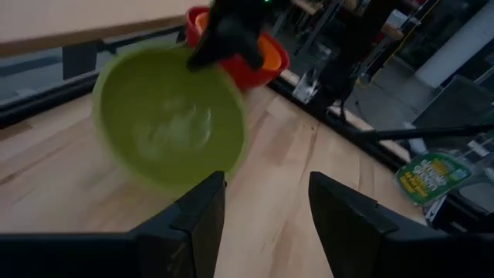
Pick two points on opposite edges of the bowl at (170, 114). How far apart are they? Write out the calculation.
True size: about 18.1 cm
Opposite edges: (103, 141), (240, 93)
Apparent size = sqrt((240 - 103)^2 + (141 - 93)^2) = 145 px
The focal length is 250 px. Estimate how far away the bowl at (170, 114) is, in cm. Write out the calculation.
Depth = focal length * true size / apparent size = 250 * 18.1 / 145 = 31.2 cm
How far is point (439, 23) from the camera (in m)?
4.662
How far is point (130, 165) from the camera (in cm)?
25.3
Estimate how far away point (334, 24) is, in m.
3.179
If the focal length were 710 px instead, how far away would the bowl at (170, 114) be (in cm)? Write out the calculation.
Depth = focal length * true size / apparent size = 710 * 18.1 / 145 = 88.6 cm
